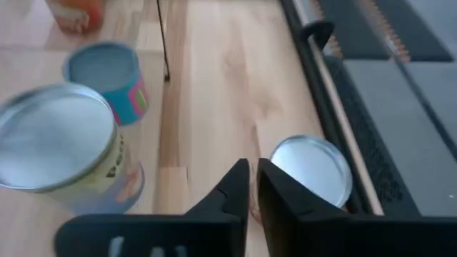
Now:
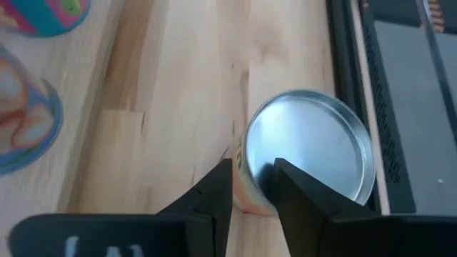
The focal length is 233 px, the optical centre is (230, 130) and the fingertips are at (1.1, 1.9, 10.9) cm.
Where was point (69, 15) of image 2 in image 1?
[140, 108]
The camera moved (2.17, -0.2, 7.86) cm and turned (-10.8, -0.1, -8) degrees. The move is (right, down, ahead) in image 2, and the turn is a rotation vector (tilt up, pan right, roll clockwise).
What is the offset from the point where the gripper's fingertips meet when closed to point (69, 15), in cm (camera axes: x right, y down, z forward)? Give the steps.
In image 1: (140, 108)
Lens distortion: small
Corrected for the turn = (140, 108) rotated by (10.8, 0.1, 8) degrees = (144, 49)
Shift in x = 144 - 69 = 75 px
Pixels from centre = 144 - 230 = -86 px
Depth = (focal length * move right - pixels from centre * move ahead) / shift = (233 * 2.17 - (-86) * 7.86) / 75 = (505.61 - (-675.96)) / 75 = 1181.57 / 75 = 15.8 cm
Right of the camera: about -11.1 cm
Down from the camera: about -7.8 cm
Offset = (right, down, depth) - fingertips = (-11.1, -7.8, 15.8) - (1.1, 1.9, 10.9) = (-12.2, -9.7, 4.9) cm
Between the fingers? no
